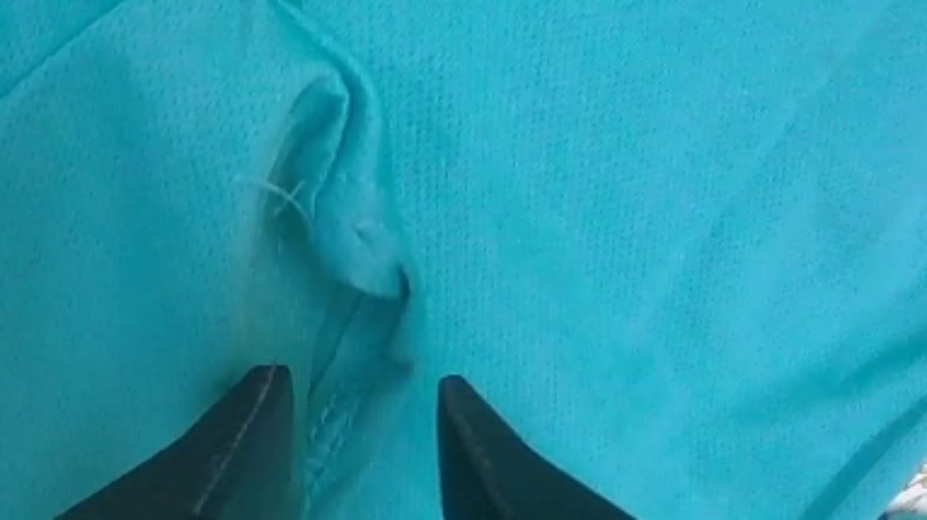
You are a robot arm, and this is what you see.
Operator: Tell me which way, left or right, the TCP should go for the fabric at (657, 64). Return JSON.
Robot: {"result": "right"}
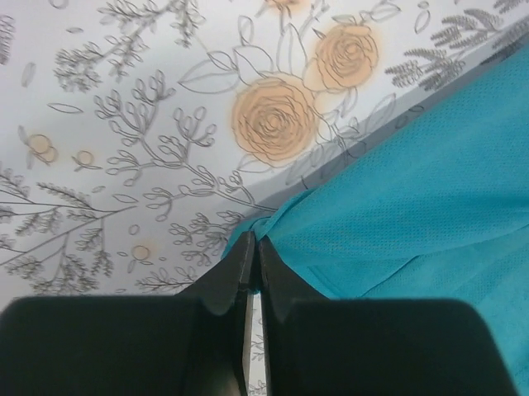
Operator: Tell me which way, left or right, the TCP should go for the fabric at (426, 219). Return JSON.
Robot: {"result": "right"}
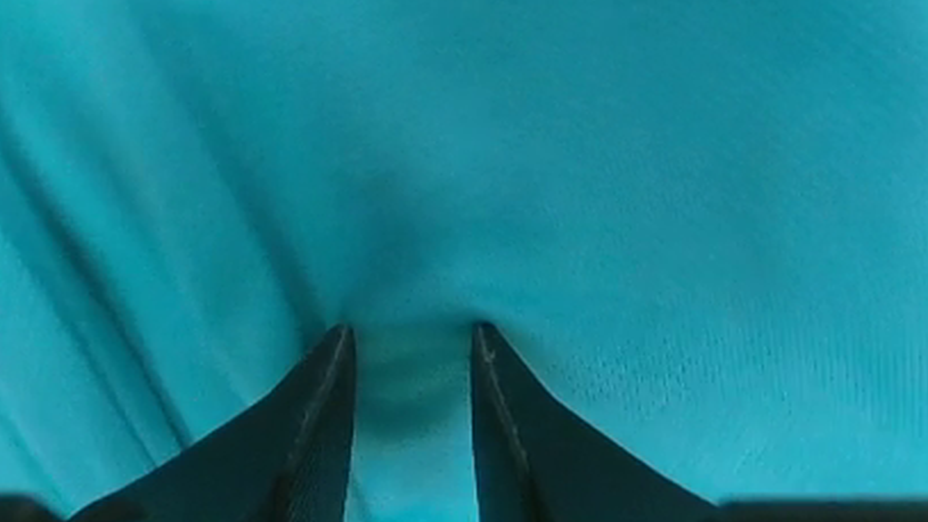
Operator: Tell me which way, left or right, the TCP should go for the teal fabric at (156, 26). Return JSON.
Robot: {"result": "left"}
